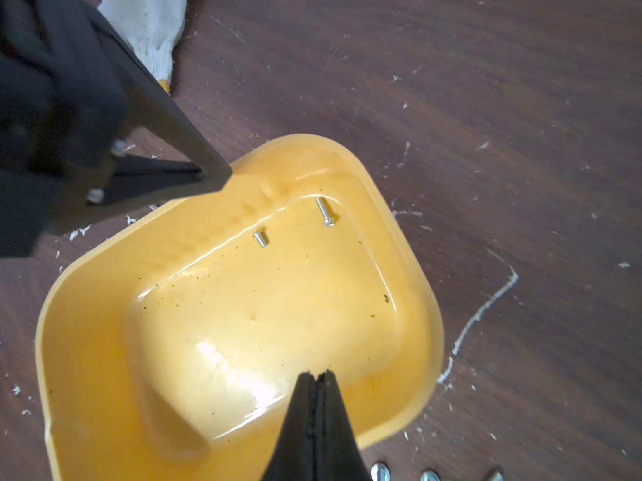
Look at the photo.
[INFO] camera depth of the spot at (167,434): 0.217 metres.
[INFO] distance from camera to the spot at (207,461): 0.208 metres.
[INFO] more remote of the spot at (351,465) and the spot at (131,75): The spot at (131,75).
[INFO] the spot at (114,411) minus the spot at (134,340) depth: -0.031 metres.
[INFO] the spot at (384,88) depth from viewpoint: 0.233 metres.
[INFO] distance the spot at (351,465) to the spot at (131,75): 0.123 metres.
